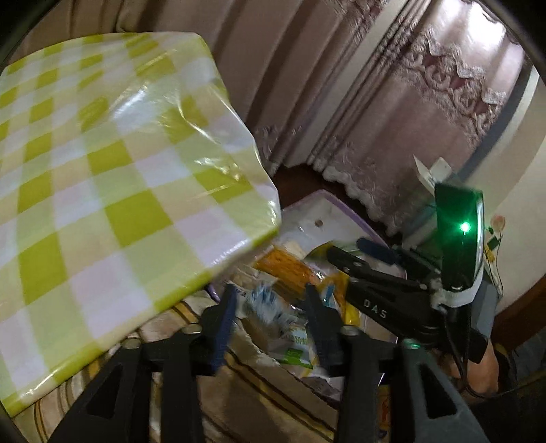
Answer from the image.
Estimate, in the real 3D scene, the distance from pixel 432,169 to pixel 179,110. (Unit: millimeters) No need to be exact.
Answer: It's about 994 mm.
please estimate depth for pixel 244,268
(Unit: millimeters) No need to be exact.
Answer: 289 mm, roughly.
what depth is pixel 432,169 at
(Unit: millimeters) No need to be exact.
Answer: Its depth is about 708 mm.
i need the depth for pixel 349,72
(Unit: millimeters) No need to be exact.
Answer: Around 891 mm.
